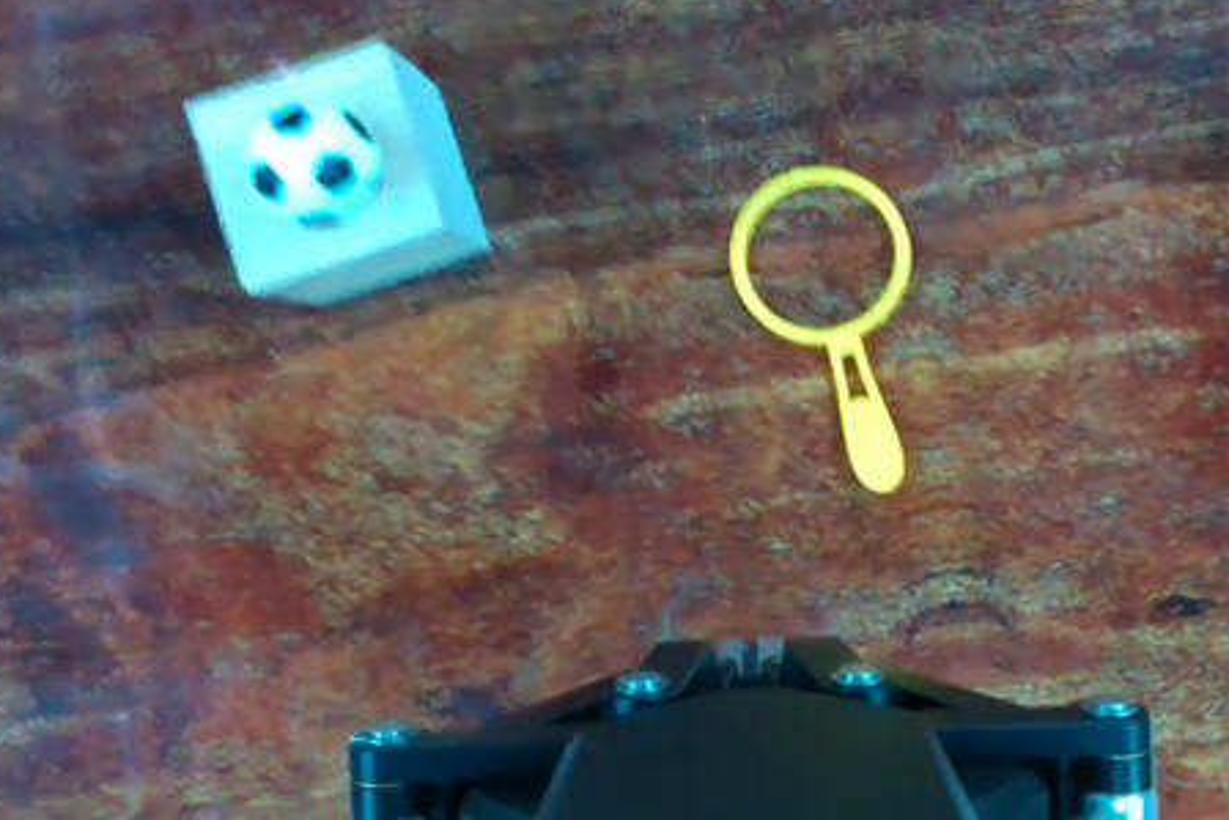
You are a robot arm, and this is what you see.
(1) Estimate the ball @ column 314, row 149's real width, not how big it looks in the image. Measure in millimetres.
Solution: About 34 mm.
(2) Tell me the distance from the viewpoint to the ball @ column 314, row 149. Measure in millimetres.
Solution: The camera is 329 mm from the ball @ column 314, row 149.
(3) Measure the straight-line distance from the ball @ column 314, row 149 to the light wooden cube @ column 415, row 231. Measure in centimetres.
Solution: 4.1 cm or so.
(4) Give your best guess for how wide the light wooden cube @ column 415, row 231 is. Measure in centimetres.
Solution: Around 7.7 cm across.
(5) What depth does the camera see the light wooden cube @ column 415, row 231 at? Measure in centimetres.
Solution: Approximately 36.1 cm.
